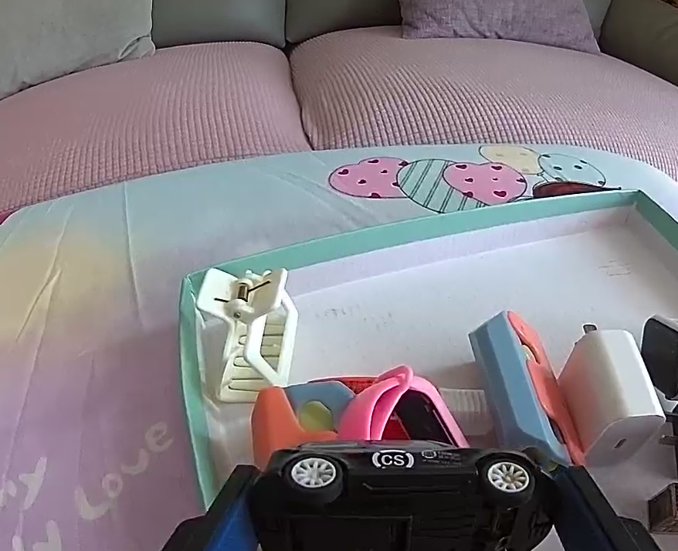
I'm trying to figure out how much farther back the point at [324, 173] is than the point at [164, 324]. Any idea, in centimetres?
about 10.6cm
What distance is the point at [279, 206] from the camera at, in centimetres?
about 31.1cm
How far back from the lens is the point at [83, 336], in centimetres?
about 23.2cm
